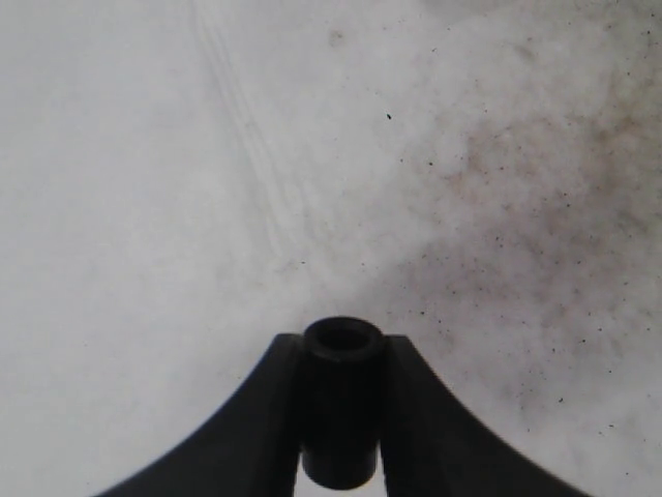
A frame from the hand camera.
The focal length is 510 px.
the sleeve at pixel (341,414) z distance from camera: 4.2 inches
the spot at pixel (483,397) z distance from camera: 9.2 inches
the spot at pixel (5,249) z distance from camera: 10.8 inches
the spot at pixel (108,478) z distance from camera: 9.7 inches
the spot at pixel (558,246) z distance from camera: 9.6 inches
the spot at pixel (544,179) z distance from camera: 9.8 inches
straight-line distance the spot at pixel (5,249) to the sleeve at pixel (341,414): 9.6 inches
